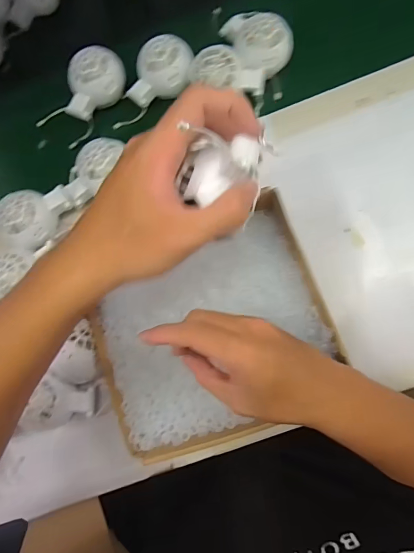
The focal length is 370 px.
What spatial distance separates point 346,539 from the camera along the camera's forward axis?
0.24m

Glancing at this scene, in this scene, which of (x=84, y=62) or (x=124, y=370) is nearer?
(x=124, y=370)

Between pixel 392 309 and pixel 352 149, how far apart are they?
0.621 feet

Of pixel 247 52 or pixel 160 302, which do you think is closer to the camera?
pixel 160 302

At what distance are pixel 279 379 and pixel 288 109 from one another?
0.32 meters

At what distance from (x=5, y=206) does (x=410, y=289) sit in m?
0.44

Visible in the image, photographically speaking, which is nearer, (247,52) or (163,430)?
(163,430)

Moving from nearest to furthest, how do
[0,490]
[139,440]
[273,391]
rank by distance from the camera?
[273,391] → [139,440] → [0,490]

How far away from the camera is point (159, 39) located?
416 millimetres

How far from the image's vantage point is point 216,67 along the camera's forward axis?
15.55 inches

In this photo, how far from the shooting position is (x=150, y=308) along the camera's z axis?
1.169 feet

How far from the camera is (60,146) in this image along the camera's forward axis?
0.47 meters

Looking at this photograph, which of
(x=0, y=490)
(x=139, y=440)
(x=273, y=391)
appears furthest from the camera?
(x=0, y=490)

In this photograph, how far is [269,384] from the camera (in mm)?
256

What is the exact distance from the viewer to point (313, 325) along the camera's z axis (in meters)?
0.34

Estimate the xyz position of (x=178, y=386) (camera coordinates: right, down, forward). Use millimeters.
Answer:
(-28, 108, 357)

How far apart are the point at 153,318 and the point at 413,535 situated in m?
0.26

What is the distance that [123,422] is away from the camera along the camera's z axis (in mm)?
339

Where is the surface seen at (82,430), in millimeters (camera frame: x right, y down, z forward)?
(-134, 166, 390)

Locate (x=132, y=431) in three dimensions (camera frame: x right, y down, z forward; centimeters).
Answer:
(-7.0, 14.5, 33.8)

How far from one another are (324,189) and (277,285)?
0.16 meters

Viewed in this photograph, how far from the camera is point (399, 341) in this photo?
1.294 ft

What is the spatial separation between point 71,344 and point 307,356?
0.720 feet
